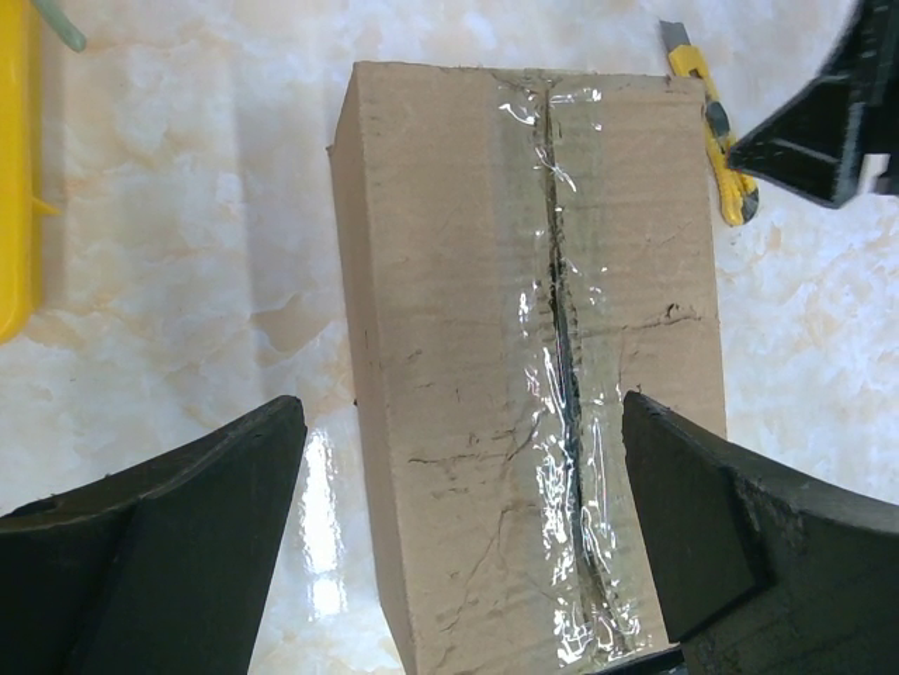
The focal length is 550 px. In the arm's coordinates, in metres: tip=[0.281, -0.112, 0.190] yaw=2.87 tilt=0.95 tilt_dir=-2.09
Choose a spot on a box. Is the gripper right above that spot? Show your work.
Box: at (526, 228)
Spot straight below the gripper: (404, 393)
Error right in the picture ≈ 0.052 m
Error up in the picture ≈ 0.070 m
Picture right, in the arm's axes = (cos(yaw), sin(yaw)) = (cos(2.87), sin(2.87)) = (-0.963, 0.268)
Picture up, in the arm's axes = (-sin(yaw), cos(yaw)) = (-0.268, -0.963)
Move = error right × picture right + error up × picture up = 0.052 × (-0.963, 0.268) + 0.070 × (-0.268, -0.963) = (-0.069, -0.053) m
Target = tip + move = (0.281, -0.112) + (-0.069, -0.053) = (0.212, -0.165) m
Distance to move = √((-0.069)² + (-0.053)²) = 0.087 m
Lined up (within 0.02 m)? 0.087 ≥ 0.02, so no
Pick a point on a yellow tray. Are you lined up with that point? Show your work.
Yellow tray: at (17, 168)
Spot straight below the gripper: (404, 393)
Error right in the picture ≈ -0.147 m
Error up in the picture ≈ 0.090 m
Picture right, in the arm's axes = (cos(yaw), sin(yaw)) = (cos(2.87), sin(2.87)) = (-0.963, 0.268)
Picture up, in the arm's axes = (-sin(yaw), cos(yaw)) = (-0.268, -0.963)
Move = error right × picture right + error up × picture up = -0.147 × (-0.963, 0.268) + 0.090 × (-0.268, -0.963) = (0.117, -0.126) m
Target = tip + move = (0.281, -0.112) + (0.117, -0.126) = (0.398, -0.238) m
Distance to move = √(0.117² + (-0.126)²) = 0.172 m
Lined up (within 0.02 m)? 0.172 ≥ 0.02, so no
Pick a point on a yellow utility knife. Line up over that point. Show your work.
Yellow utility knife: at (738, 190)
Spot straight below the gripper: (404, 393)
Error right in the picture ≈ 0.257 m
Error up in the picture ≈ 0.132 m
Picture right, in the arm's axes = (cos(yaw), sin(yaw)) = (cos(2.87), sin(2.87)) = (-0.963, 0.268)
Picture up, in the arm's axes = (-sin(yaw), cos(yaw)) = (-0.268, -0.963)
Move = error right × picture right + error up × picture up = 0.257 × (-0.963, 0.268) + 0.132 × (-0.268, -0.963) = (-0.283, -0.058) m
Target = tip + move = (0.281, -0.112) + (-0.283, -0.058) = (-0.002, -0.170) m
Distance to move = √((-0.283)² + (-0.058)²) = 0.289 m
Lined up before moving (within 0.02 m)? 0.289 ≥ 0.02, so no
